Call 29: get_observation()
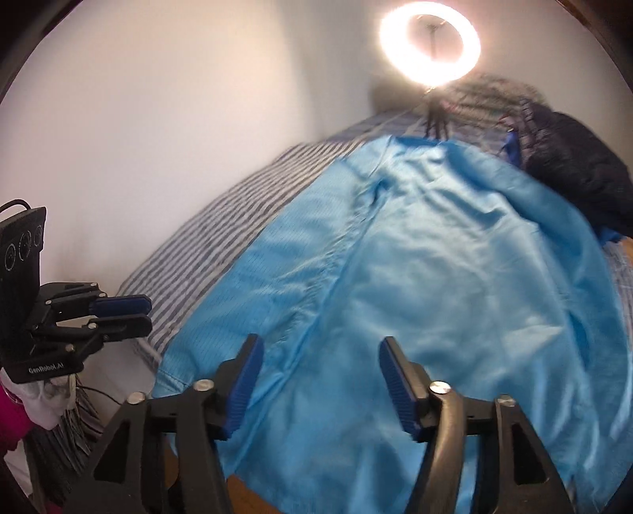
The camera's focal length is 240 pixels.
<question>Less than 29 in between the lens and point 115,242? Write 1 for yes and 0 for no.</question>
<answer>1</answer>
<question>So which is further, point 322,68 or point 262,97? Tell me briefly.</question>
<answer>Point 322,68.</answer>
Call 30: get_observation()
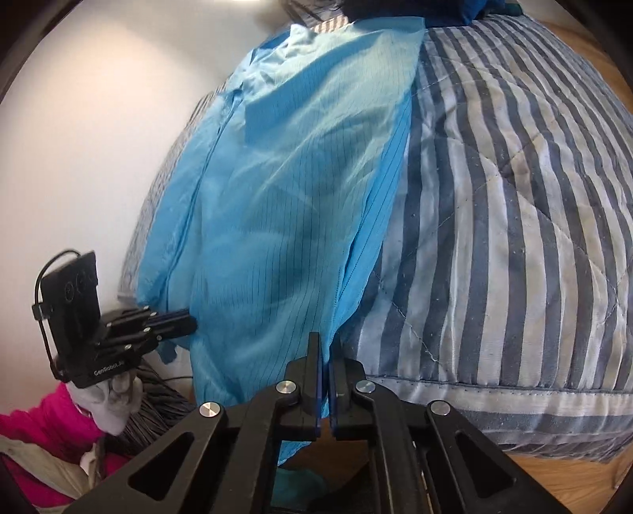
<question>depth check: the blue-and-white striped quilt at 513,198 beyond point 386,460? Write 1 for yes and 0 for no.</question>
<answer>1</answer>
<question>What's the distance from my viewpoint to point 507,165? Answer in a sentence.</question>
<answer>The camera is 3.9 in from point 507,165.</answer>
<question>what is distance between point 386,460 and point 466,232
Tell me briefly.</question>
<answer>roughly 4.4 in</answer>
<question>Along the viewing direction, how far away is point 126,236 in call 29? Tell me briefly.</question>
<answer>15.0 in or so.</answer>
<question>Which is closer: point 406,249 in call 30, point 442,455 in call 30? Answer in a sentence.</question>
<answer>Point 442,455 in call 30 is closest.</answer>
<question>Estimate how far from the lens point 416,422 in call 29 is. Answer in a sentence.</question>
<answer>Its depth is about 2.4 in.</answer>
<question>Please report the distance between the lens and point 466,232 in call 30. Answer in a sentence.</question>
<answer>It's 4.4 in away.</answer>
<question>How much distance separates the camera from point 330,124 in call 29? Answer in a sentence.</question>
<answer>That's 32.4 in.</answer>
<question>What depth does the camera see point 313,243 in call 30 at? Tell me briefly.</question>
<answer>Close to 5.7 in.</answer>
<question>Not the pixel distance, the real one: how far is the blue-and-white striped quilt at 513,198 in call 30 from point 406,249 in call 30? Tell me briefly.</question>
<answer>Close to 2.8 in.</answer>
